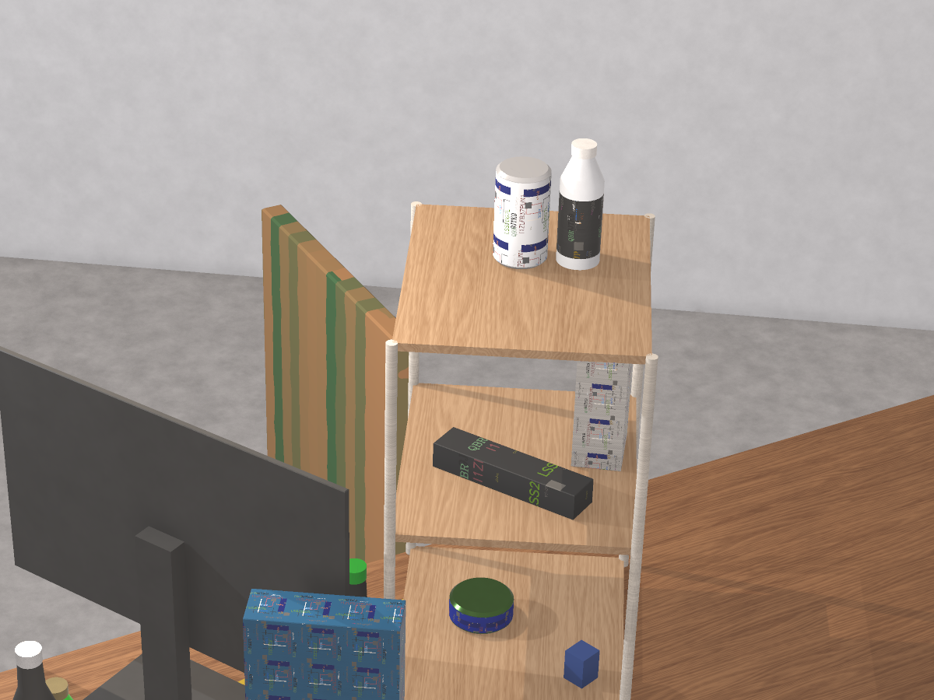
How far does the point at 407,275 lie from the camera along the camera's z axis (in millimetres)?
2680

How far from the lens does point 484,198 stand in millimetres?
5495

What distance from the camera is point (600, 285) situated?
8.767 ft

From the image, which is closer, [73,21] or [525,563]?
[525,563]

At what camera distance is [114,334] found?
541.8 centimetres

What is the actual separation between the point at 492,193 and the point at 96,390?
9.623ft

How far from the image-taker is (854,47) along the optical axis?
204.20 inches

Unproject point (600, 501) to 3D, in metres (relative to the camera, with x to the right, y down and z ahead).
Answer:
(0.163, 0.185, 2.751)

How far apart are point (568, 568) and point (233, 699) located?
0.520 meters

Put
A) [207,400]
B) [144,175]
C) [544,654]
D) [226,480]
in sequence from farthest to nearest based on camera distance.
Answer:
[144,175] > [207,400] > [544,654] > [226,480]

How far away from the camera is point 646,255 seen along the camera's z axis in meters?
2.739

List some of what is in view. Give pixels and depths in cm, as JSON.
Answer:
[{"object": "can", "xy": [481, 605], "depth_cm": 294.3}]

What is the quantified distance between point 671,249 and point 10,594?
187.6 cm

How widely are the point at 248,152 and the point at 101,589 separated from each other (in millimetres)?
2832

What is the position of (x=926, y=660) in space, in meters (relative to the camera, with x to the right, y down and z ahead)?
(0.602, 0.407, 2.945)

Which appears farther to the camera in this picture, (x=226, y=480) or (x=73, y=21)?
(x=73, y=21)

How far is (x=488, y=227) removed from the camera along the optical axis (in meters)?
2.791

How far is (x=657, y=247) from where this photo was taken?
550.9cm
